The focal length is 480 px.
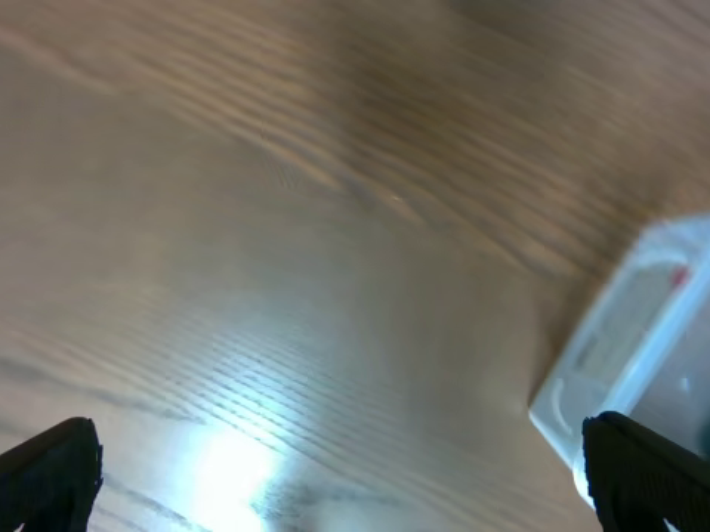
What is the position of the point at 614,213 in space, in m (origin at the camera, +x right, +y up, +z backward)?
(0.181, 0.037, -0.332)

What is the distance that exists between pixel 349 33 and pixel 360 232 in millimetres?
135

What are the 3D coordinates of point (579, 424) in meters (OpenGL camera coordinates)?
(0.158, -0.112, -0.336)

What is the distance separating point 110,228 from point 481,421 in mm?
286

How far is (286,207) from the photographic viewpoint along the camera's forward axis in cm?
32.5

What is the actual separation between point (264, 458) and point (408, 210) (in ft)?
0.646

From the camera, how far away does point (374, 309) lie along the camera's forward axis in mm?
329

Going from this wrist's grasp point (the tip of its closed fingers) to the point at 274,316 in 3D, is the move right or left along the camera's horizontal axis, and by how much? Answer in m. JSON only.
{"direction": "left", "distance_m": 0.054}

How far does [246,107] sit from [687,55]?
30.8cm

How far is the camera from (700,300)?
1.101 ft

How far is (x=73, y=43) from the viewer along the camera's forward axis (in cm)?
31.7

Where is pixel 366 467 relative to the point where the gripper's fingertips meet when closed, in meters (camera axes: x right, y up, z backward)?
(0.008, -0.106, -0.237)

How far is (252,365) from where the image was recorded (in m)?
0.327

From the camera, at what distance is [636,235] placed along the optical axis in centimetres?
33.3

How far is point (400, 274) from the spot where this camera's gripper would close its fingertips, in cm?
23.7

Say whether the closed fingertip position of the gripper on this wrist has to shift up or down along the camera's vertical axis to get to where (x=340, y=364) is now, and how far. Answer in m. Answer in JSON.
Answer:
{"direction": "down", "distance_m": 0.033}

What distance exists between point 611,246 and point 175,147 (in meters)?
0.307

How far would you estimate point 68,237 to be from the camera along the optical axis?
1.051ft

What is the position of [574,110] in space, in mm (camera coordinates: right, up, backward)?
(152, 108, -329)

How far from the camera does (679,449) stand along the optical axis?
0.250ft

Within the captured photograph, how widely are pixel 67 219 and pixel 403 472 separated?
28.5 centimetres

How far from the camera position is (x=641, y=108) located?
13.01 inches
